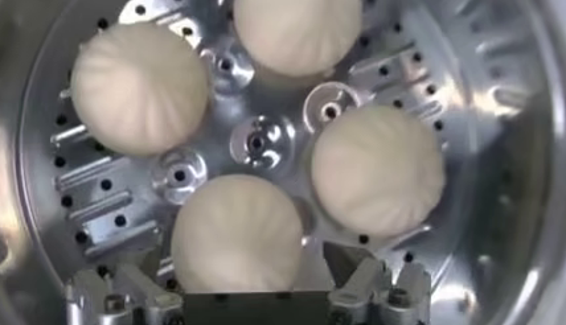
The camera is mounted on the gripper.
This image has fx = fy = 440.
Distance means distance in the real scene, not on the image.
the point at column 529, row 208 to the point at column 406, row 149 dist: 65 millimeters.
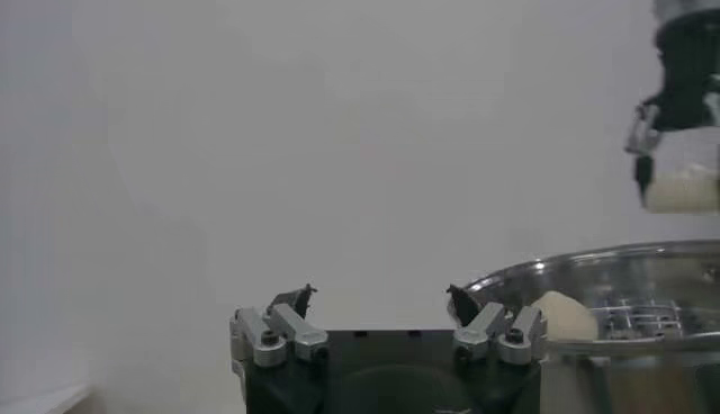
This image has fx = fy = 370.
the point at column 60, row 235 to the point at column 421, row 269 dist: 646 millimeters.
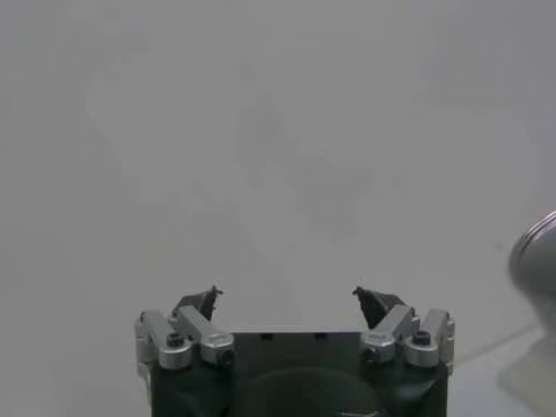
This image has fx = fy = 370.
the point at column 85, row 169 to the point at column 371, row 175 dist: 342 millimeters.
